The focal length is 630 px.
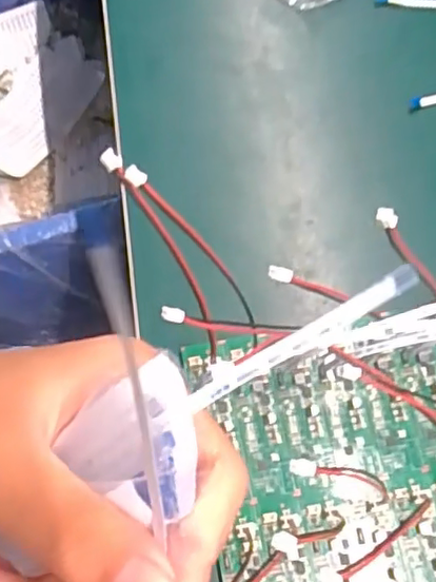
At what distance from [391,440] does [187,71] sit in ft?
0.794

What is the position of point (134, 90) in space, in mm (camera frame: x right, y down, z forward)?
(-50, -117, 390)

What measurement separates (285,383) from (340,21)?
8.91 inches

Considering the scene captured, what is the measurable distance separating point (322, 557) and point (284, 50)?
0.290 metres

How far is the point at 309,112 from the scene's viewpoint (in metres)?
0.388

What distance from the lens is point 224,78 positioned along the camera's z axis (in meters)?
0.389

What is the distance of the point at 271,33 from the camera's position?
402 millimetres

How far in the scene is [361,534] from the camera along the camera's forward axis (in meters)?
0.301

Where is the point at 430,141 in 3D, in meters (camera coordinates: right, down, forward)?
(0.123, -0.085, 0.384)

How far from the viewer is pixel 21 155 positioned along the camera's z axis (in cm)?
67.6

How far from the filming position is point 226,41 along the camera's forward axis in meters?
0.397

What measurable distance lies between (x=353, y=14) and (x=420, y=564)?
0.319 meters

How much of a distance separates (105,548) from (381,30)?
0.373m

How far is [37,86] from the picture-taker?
74.9 centimetres

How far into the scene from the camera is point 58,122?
74.2cm

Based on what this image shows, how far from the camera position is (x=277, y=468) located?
1.030 feet

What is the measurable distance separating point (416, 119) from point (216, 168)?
12.2 cm

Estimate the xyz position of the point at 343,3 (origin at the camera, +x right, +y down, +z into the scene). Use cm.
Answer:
(7.6, -17.1, 40.8)
